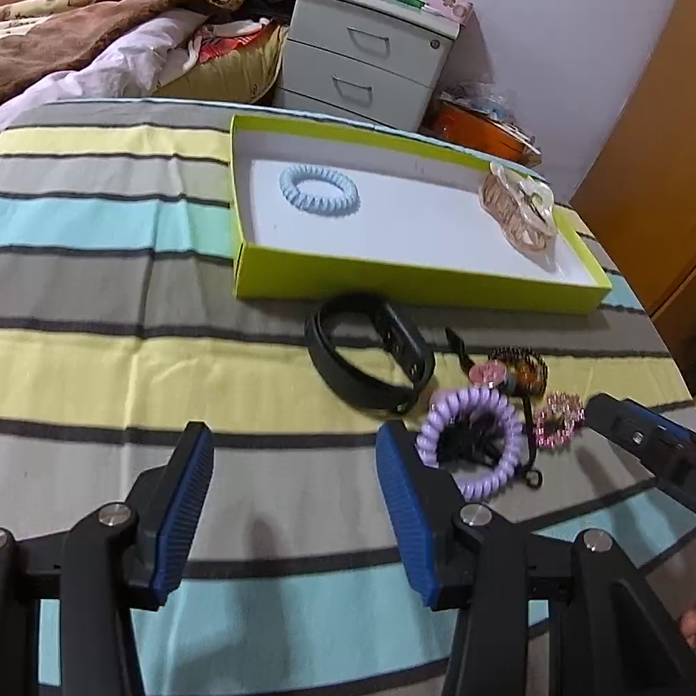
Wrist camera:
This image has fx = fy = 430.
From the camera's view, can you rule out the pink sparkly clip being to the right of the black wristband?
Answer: no
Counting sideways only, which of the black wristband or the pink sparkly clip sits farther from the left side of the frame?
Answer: the pink sparkly clip
